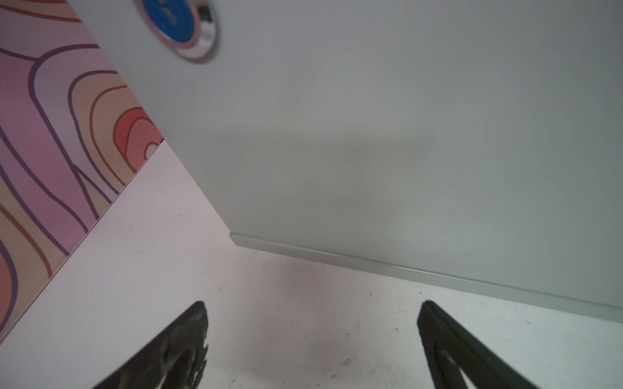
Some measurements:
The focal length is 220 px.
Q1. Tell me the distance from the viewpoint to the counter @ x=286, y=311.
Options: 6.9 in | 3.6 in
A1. 6.9 in

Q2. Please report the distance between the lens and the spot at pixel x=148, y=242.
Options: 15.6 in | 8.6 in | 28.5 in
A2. 8.6 in

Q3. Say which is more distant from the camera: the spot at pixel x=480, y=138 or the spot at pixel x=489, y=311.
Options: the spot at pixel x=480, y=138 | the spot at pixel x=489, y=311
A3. the spot at pixel x=489, y=311

